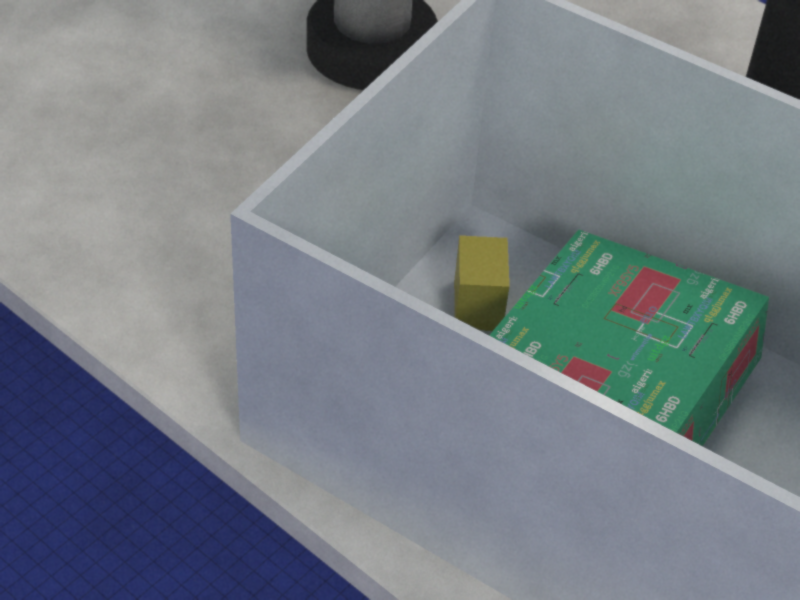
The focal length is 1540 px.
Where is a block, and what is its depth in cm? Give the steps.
Location: (481, 281)
Edge pixels: (454, 282), (509, 284)
Size in the image = sqrt((509 - 454)^2 + (284 - 282)^2) = 55 px
True size ≈ 3.9 cm
Distance = focal length * true size / size in the image = 1540 * 3.9 / 55 = 109.2 cm
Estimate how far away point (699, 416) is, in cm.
101.6
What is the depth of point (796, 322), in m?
1.11
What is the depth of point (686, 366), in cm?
102.3
